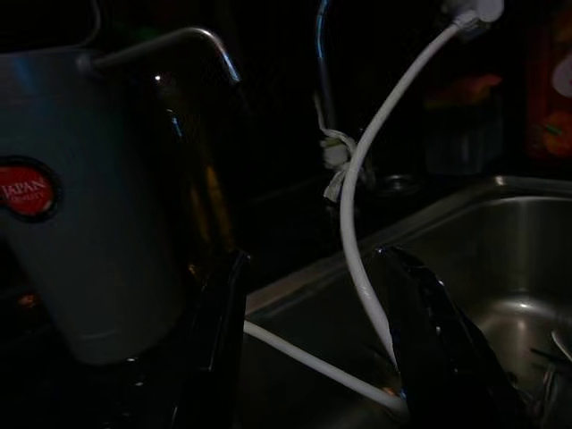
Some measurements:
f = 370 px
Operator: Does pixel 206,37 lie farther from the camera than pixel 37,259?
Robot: no
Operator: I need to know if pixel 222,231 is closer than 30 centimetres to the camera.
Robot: no
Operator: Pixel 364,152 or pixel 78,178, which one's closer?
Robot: pixel 78,178
